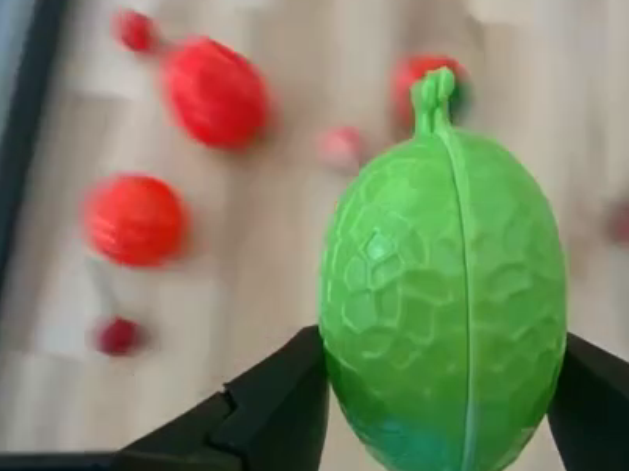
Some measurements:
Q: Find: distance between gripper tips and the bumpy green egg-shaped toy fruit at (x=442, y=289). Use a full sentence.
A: The distance from the fingertips to the bumpy green egg-shaped toy fruit at (x=442, y=289) is 3.5 centimeters.
